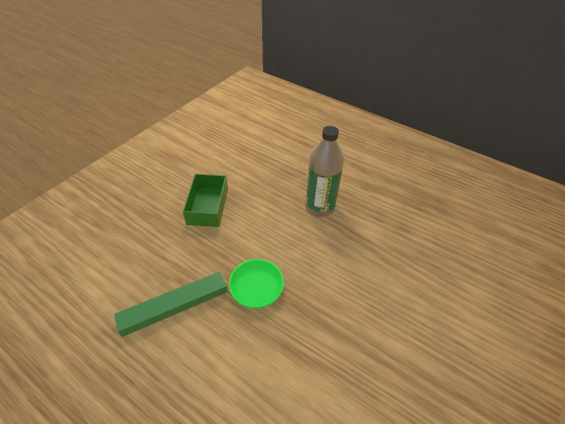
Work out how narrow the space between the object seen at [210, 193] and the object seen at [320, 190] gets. 180 mm
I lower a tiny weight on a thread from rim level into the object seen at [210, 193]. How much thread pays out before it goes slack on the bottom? 41 mm
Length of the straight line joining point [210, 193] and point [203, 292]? 267 mm
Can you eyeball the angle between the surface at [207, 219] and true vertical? 0 degrees
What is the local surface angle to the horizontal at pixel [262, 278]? 0 degrees
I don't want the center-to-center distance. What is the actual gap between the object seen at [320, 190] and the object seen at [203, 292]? 244 mm
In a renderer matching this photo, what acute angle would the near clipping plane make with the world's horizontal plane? 41 degrees
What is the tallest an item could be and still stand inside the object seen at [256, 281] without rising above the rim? 16 mm
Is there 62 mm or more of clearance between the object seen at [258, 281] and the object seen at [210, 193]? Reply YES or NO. YES
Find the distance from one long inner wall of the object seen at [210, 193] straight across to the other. 67 mm
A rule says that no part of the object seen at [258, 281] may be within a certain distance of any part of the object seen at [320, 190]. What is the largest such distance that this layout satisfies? 164 mm
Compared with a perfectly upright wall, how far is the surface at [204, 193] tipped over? 90 degrees
